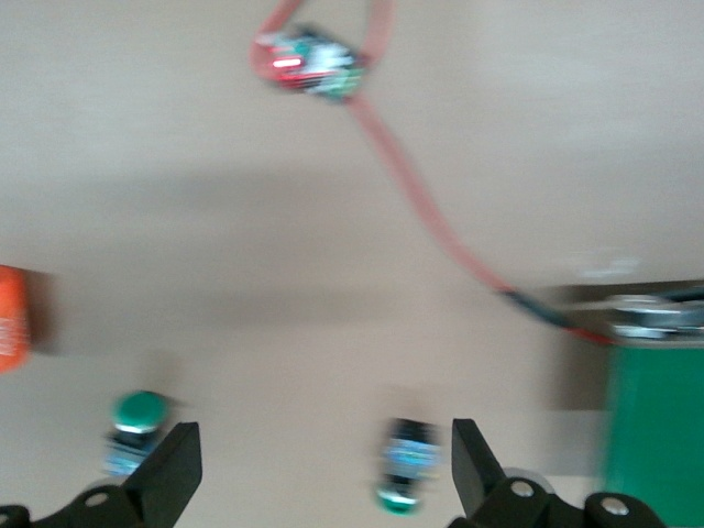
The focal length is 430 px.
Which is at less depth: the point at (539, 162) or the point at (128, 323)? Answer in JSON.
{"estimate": "point at (539, 162)"}
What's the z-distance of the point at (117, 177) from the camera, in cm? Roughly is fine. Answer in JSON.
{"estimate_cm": 33}
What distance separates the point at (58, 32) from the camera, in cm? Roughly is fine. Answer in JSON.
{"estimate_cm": 30}
